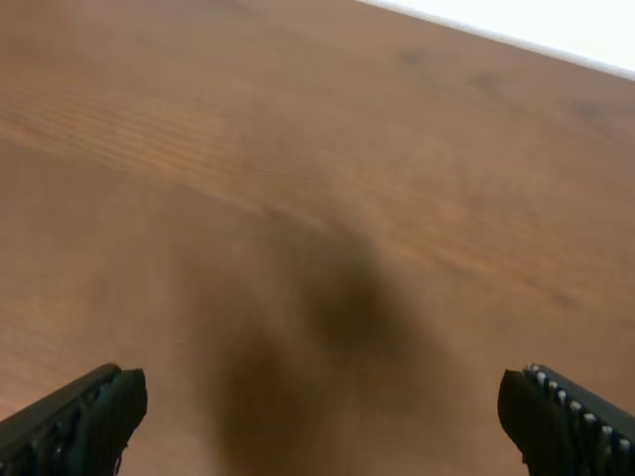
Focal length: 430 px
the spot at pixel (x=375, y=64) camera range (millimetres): 441
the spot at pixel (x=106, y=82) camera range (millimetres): 376
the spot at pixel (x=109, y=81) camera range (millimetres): 378
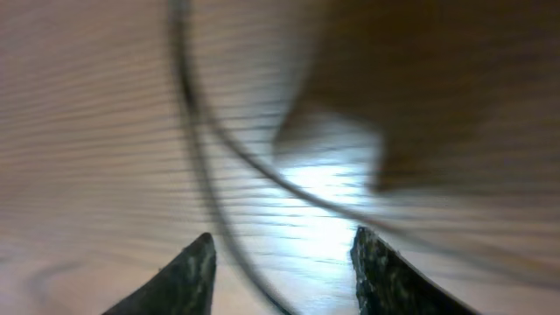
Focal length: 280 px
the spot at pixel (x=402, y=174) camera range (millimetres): 104
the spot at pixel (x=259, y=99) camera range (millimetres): 110
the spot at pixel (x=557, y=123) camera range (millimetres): 83
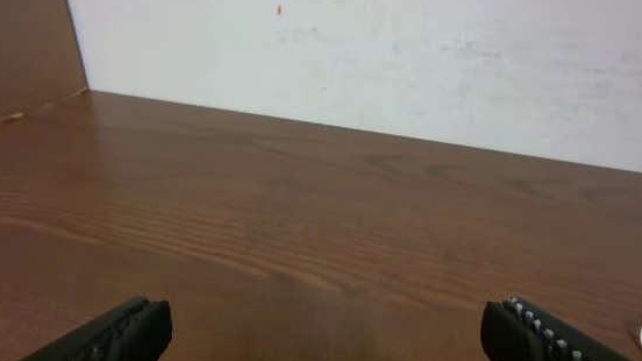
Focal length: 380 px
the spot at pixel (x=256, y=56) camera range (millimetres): 596
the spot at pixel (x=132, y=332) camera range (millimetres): 84
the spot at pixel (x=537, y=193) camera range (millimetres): 480
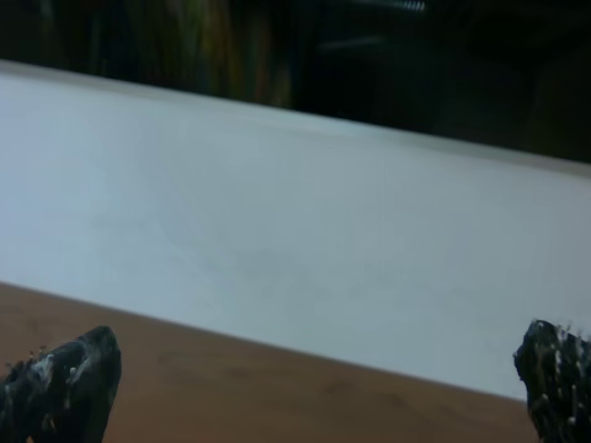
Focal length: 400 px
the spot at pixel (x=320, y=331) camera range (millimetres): 644
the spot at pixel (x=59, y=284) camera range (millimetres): 692
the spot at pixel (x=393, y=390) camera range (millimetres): 577
